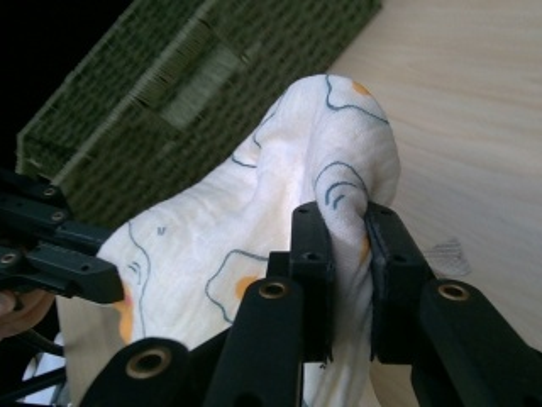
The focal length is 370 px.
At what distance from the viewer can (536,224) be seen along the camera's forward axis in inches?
7.08

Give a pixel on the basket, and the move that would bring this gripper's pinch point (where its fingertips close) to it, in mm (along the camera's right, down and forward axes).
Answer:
(182, 94), offset (-93, -98, 205)

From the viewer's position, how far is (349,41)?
0.365 metres

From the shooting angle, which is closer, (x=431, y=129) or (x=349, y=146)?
(x=349, y=146)

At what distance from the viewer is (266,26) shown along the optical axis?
0.323 meters

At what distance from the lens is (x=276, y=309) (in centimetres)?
6.5

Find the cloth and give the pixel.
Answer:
[302,160]

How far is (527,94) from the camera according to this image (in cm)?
21.7

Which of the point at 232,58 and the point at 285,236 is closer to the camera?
the point at 285,236

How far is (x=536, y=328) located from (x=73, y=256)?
0.214 metres

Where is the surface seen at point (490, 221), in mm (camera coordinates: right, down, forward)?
(123, 10, 195)

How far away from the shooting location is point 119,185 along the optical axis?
0.325 metres

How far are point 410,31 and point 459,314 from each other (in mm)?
324

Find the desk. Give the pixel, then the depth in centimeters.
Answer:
(539,109), 20.8 centimeters

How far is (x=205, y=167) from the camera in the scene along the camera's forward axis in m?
0.353

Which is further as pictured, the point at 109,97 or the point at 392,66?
the point at 109,97

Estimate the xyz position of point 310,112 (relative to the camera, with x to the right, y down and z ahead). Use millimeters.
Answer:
(16, -36, 144)

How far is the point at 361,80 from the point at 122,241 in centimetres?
25.0

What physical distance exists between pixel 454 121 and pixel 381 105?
0.067 m

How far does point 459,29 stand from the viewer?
280mm
